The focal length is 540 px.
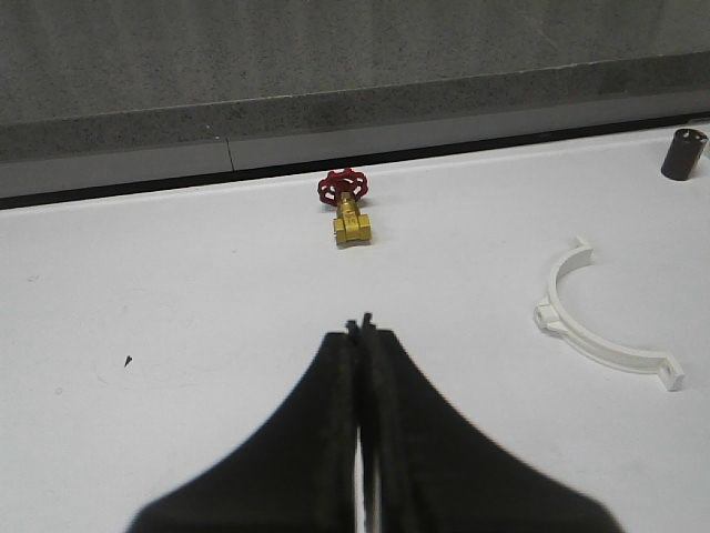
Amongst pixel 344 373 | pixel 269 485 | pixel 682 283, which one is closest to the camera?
pixel 269 485

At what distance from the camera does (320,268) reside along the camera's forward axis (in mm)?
502

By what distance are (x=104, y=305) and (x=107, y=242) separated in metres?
0.088

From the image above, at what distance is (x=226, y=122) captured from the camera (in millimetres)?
558

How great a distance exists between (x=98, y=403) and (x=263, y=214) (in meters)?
0.237

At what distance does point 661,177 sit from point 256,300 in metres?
0.439

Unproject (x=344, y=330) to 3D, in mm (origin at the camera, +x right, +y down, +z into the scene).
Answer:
(-9, 72, 442)

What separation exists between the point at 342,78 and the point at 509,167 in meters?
0.209

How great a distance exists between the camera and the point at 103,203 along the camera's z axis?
0.589m

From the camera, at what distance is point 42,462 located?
37.0 cm

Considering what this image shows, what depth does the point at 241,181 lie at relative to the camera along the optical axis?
60.9 cm

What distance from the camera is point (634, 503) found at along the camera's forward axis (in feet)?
1.094

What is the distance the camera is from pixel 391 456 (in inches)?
2.94

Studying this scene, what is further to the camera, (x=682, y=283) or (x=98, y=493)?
(x=682, y=283)

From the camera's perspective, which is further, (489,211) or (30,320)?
(489,211)

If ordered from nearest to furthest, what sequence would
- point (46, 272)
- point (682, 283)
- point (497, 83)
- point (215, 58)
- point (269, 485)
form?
point (269, 485) → point (682, 283) → point (46, 272) → point (497, 83) → point (215, 58)

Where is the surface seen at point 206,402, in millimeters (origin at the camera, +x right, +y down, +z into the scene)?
(-109, 118, 400)

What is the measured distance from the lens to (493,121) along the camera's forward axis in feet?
2.033

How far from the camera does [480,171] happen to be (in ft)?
1.979

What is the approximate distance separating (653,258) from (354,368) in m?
0.467

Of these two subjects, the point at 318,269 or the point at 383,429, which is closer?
the point at 383,429

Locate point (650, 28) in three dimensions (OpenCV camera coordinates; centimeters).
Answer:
(34.7, -25.1, 64.5)

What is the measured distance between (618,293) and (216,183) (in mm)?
422
